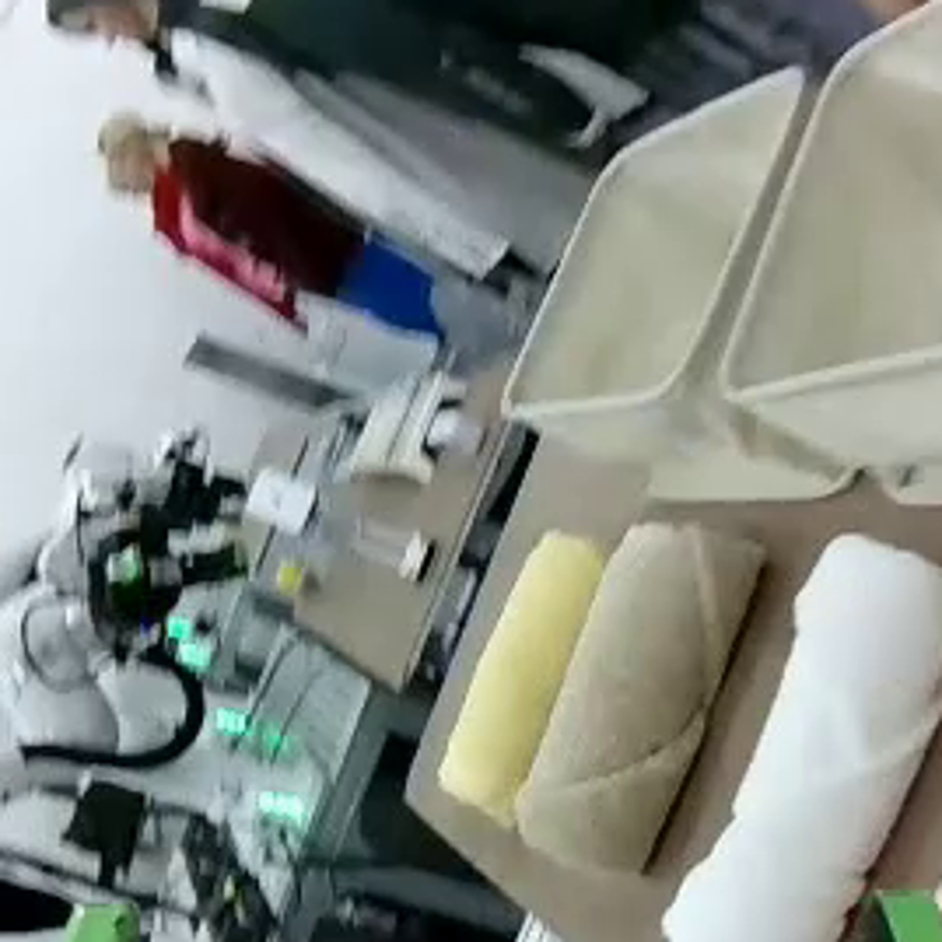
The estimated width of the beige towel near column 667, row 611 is 3.4 inches.
